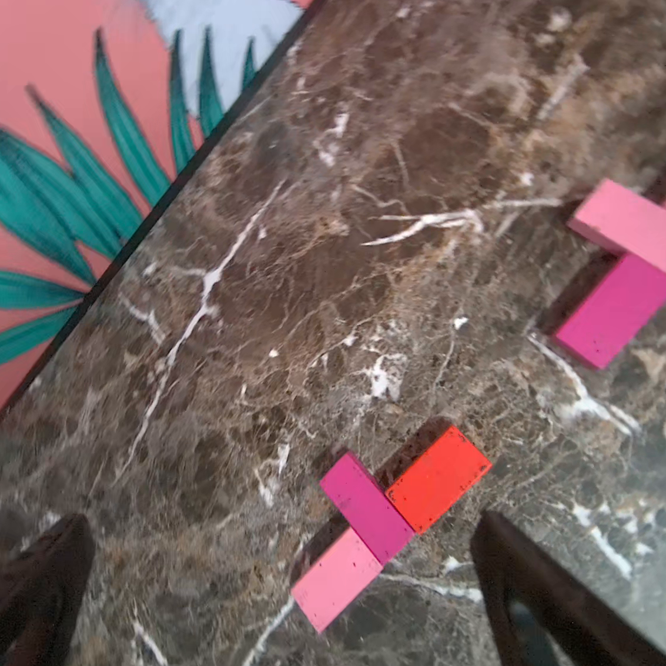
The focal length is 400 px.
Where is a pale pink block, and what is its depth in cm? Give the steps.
Position in the image: (346, 566)
Edges: (303, 612), (367, 547)
Size in pixels = sqrt((367 - 303)^2 + (612 - 547)^2) = 91 px
Actual size: about 6.0 cm
Depth = focal length * actual size / size in pixels = 400 * 6.0 / 91 = 26.4 cm
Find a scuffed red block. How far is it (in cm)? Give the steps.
Position in the image: (452, 465)
Edges: (401, 514), (472, 444)
Size in pixels = sqrt((472 - 401)^2 + (514 - 444)^2) = 100 px
Actual size: about 6.1 cm
Depth = focal length * actual size / size in pixels = 400 * 6.1 / 100 = 24.4 cm
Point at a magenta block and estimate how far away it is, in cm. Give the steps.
Position in the image: (350, 485)
Edges: (348, 521), (384, 494)
Size in pixels = sqrt((384 - 348)^2 + (521 - 494)^2) = 45 px
Actual size: about 2.9 cm
Depth = focal length * actual size / size in pixels = 400 * 2.9 / 45 = 25.8 cm
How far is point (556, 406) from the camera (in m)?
0.239
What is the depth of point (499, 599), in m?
0.086
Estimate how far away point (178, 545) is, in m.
0.315
